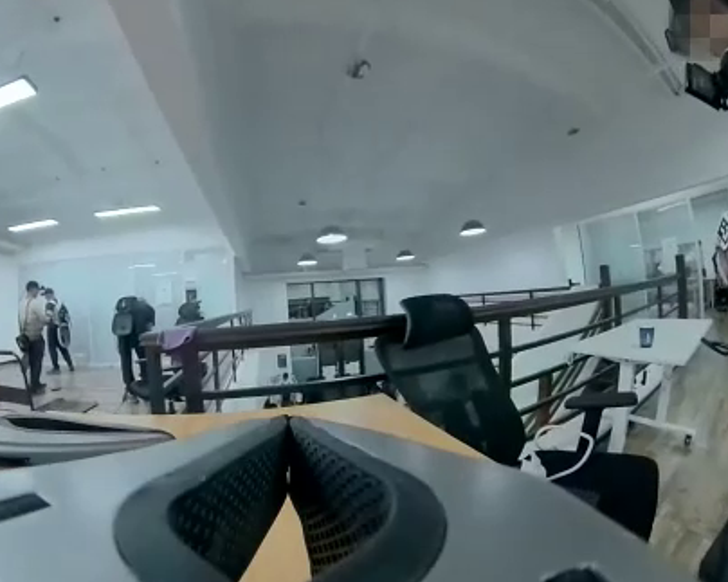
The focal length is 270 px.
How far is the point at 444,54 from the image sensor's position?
2.268 meters

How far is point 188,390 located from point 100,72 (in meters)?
3.141

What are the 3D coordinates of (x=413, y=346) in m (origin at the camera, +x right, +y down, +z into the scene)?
(0.170, 0.187, 0.930)

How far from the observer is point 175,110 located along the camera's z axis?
1064mm

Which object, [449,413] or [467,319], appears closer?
[449,413]

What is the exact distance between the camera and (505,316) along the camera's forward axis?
4.312ft

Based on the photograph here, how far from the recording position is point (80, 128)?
1.783m

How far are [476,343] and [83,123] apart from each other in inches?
166.85

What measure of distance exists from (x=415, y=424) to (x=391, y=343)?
286mm

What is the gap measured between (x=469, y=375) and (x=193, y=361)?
99.5 centimetres

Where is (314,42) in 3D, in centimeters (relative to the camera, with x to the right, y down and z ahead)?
(-31.0, -224.0, 191.4)

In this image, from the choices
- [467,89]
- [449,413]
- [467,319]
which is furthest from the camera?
[467,89]

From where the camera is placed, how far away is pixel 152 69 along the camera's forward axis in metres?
0.751

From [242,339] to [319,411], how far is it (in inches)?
14.44

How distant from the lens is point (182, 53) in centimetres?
75.9

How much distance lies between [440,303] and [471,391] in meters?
0.327

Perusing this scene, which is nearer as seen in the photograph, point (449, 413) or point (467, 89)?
point (449, 413)

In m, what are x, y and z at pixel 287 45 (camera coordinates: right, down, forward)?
(-0.552, -2.216, 1.877)

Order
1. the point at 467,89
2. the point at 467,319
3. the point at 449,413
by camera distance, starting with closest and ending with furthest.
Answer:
the point at 449,413 → the point at 467,319 → the point at 467,89

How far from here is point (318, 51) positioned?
6.630 ft

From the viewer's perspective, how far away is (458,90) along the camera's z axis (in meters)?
2.781

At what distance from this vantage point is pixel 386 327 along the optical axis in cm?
106.6
